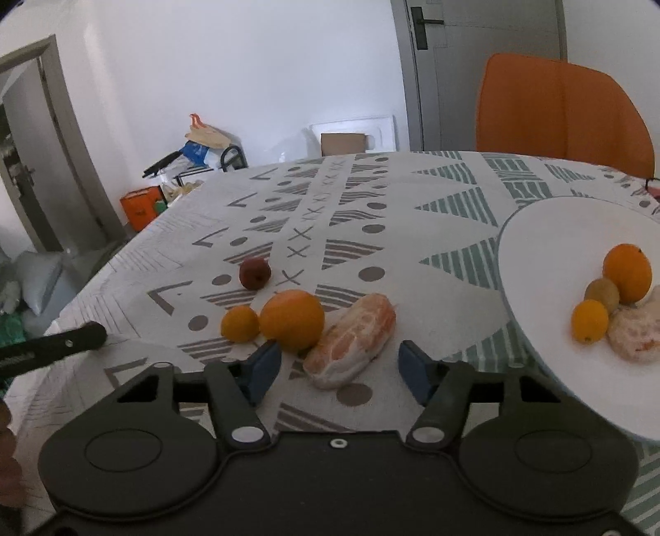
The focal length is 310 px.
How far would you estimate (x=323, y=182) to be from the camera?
1.205 ft

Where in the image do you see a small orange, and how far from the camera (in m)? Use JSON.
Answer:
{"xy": [240, 323], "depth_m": 0.187}

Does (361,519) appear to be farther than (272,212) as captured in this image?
No

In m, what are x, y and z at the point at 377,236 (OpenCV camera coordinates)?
(0.031, -0.030, 0.250)

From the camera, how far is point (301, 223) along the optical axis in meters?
0.282

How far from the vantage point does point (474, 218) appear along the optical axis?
0.251 metres

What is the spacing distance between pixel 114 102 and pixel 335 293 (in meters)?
2.590

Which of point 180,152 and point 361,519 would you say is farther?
point 180,152

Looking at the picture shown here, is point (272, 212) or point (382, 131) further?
point (382, 131)

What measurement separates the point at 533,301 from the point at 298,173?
346mm

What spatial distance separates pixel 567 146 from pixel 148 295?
80.0 cm

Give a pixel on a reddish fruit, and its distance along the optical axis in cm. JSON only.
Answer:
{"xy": [255, 273], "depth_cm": 22.6}

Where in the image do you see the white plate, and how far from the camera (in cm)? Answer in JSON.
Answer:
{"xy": [553, 248], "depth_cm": 18.0}

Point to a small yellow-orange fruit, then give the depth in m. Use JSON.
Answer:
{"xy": [590, 322], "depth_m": 0.126}

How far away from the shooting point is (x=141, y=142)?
5.985 feet

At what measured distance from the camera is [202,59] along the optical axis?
54.45 inches

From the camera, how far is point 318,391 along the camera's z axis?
0.159m

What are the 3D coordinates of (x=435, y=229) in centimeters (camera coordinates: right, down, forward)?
(8.0, -3.6, 24.7)

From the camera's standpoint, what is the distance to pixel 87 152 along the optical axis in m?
1.723

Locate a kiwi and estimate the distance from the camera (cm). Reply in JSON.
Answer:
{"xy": [601, 294], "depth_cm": 13.3}

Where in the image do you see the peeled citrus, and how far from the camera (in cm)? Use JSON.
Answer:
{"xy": [351, 341], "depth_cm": 15.7}

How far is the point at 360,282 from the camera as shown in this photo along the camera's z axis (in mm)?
218

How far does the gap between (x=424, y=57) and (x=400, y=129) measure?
41.9 cm
